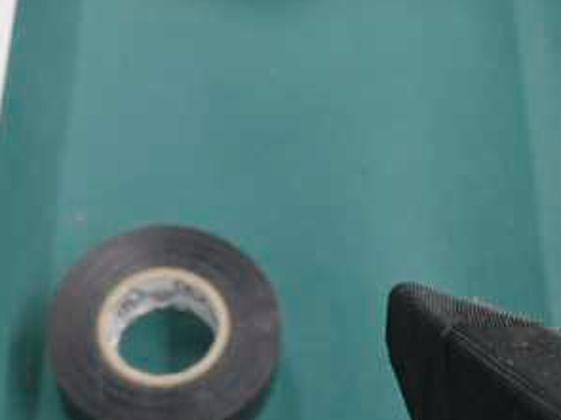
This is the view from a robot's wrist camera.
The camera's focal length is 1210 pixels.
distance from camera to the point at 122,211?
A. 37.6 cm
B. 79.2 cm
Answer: A. 37.6 cm
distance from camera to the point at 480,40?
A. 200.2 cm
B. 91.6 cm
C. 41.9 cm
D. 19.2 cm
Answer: C. 41.9 cm
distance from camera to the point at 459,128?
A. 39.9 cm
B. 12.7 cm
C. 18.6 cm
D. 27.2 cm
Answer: A. 39.9 cm
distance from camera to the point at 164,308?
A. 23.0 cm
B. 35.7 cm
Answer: B. 35.7 cm
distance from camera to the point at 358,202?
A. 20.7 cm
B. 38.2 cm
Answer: B. 38.2 cm
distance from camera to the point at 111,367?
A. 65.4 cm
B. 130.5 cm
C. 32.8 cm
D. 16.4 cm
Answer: C. 32.8 cm
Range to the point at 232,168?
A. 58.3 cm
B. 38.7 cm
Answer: B. 38.7 cm
